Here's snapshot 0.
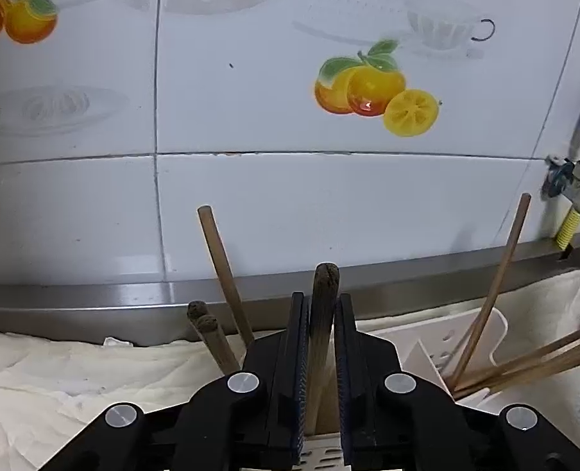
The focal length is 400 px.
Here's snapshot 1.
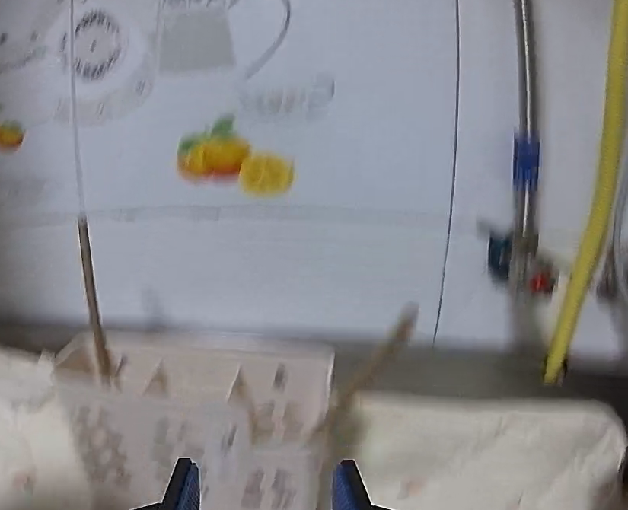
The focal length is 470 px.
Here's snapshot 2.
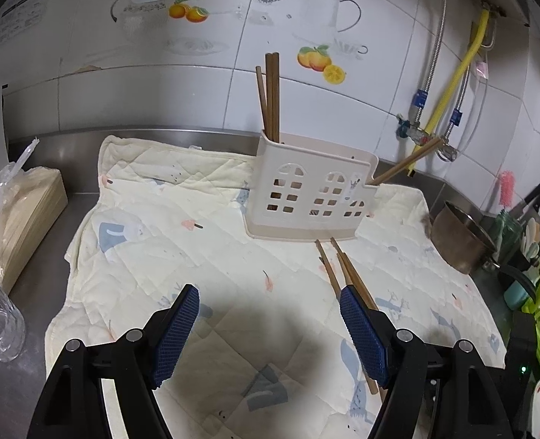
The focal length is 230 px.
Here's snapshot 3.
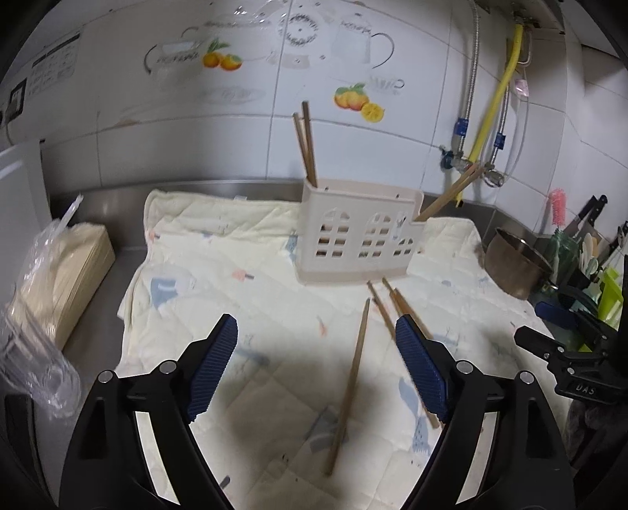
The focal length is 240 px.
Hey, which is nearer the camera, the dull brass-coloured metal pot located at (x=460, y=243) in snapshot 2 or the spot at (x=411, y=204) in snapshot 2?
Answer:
The dull brass-coloured metal pot located at (x=460, y=243) in snapshot 2.
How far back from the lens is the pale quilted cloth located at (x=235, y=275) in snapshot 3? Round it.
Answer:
34 cm.
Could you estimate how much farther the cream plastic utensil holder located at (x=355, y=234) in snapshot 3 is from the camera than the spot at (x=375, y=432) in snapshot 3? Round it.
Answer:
14 cm.
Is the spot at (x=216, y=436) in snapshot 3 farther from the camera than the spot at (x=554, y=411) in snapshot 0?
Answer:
No.
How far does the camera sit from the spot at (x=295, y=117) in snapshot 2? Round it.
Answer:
39 cm.
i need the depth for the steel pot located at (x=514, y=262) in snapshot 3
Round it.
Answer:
37 cm.
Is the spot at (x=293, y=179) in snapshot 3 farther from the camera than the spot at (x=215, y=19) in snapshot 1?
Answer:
Yes.
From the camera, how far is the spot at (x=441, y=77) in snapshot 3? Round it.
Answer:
35 cm.
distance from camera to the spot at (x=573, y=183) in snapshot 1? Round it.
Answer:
37 cm.
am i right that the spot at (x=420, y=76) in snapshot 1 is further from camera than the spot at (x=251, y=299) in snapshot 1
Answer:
No.
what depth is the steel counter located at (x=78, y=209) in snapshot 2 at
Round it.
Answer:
30 cm.
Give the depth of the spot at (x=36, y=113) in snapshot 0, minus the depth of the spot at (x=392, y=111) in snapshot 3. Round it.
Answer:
-18 cm.
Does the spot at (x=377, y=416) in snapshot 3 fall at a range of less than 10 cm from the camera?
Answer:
No.
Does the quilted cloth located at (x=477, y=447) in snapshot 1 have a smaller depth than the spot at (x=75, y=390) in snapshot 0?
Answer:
No.
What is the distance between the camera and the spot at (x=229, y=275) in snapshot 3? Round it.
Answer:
33 cm.
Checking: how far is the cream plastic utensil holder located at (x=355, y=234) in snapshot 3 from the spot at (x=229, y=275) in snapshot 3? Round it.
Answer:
19 cm.
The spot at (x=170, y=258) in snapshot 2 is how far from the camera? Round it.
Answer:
27 cm.
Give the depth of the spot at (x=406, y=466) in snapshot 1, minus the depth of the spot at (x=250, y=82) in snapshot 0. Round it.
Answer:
17 cm.
